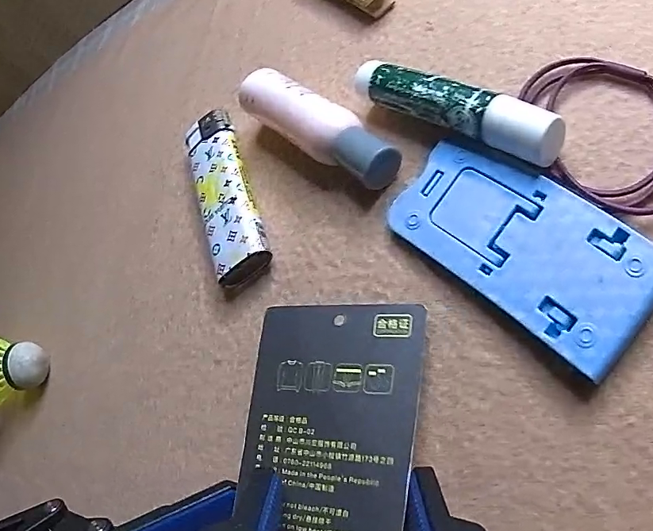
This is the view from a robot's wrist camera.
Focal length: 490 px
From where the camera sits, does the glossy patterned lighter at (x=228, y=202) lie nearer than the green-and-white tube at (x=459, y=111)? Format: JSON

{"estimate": false}

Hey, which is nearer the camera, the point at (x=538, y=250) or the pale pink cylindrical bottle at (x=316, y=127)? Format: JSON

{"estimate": "point at (x=538, y=250)"}

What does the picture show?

A tabletop holds a lighter, a small bottle, a tube, a flat plastic piece, a coiled cord and a printed tag near a gripper.

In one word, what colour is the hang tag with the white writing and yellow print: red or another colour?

Black

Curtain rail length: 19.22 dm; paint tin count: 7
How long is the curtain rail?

The curtain rail is 19.22 dm long.

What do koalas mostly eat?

Koalas mostly eat eucalyptus leaves.

